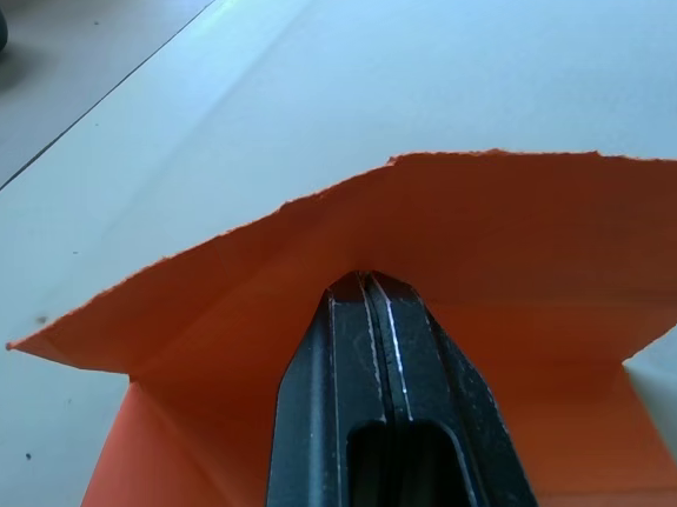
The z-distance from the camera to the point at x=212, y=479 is 3.9 inches.
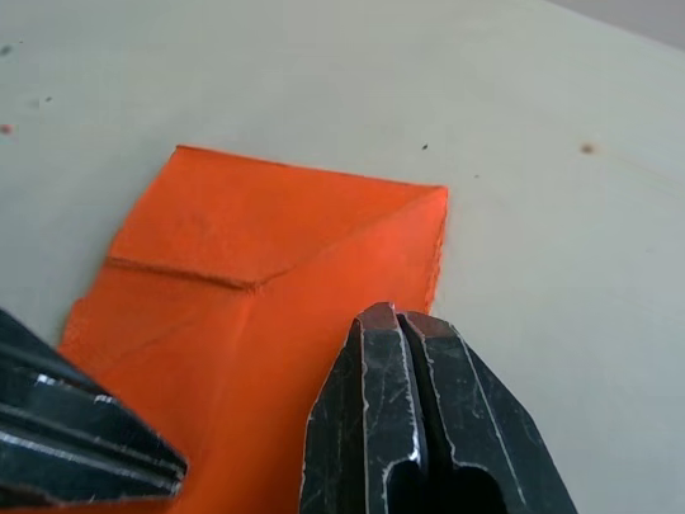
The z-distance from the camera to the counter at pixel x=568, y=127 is 5.8 inches.
